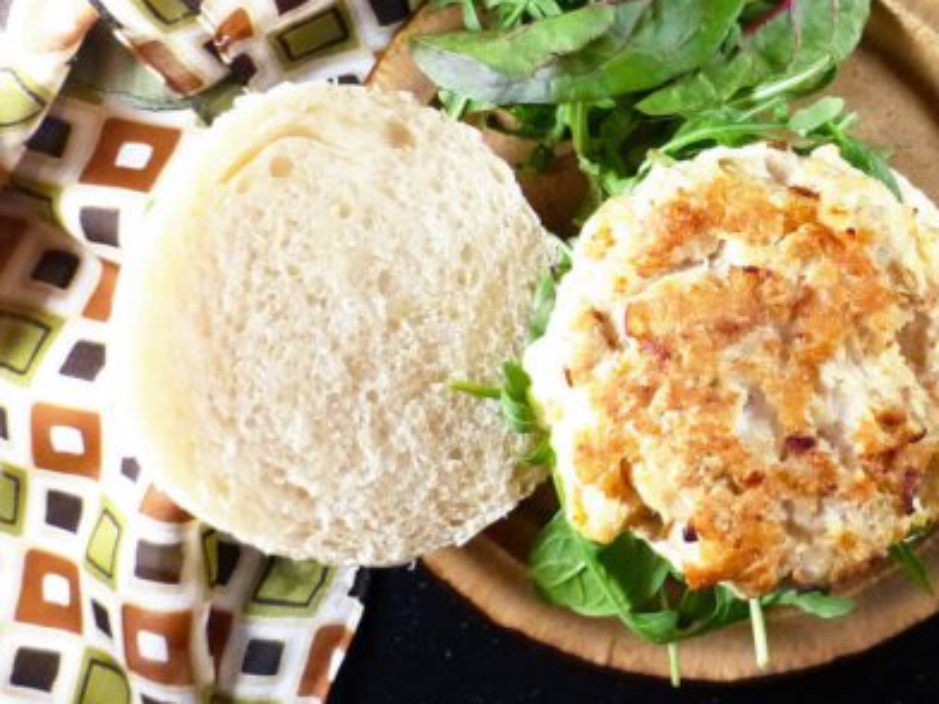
**Question:** What's the depth to the breaded fish patty at (765, 369)? Tell me briefly.
**Answer:** Around 54.3 cm.

**Question:** Taking depth into account, what's the distance between the breaded fish patty at (765, 369) and the white bread bun at (331, 324)? Tell me briefly.
**Answer:** It comes to 10.8 cm.

**Question:** Checking: how far is the spot at pixel (267, 353) from the spot at pixel (916, 453)? Tell me briefly.
**Answer:** About 15.6 cm.

**Question:** Work out how far the white bread bun at (331, 324) is from the camera's viewpoint. Tell me briefly.
**Answer:** I'd estimate 58.0 cm.

**Question:** Depth of the spot at pixel (916, 453) from the viewer? Tell me briefly.
**Answer:** Approximately 54.8 cm.

